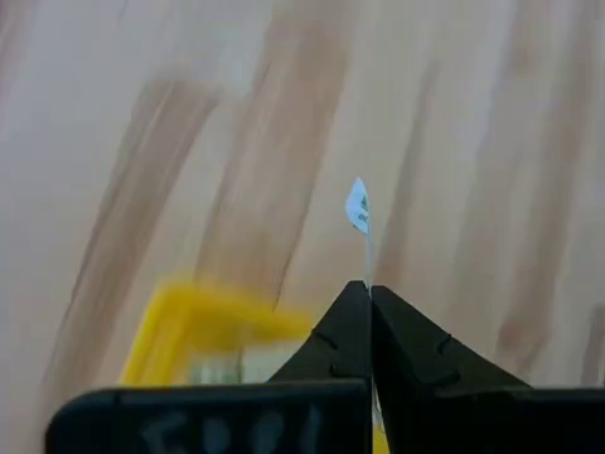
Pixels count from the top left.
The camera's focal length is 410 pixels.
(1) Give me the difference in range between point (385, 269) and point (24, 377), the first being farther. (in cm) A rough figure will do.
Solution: Point (385, 269) is farther by 4 centimeters.
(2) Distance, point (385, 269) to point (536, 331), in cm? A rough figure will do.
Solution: I get 11 centimeters.
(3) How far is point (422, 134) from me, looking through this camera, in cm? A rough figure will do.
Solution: Close to 22 centimeters.
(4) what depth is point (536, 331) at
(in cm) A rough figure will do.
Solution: Approximately 24 centimeters.
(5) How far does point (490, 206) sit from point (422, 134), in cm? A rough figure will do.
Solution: It comes to 6 centimeters.
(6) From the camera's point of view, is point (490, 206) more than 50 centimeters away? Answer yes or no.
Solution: no
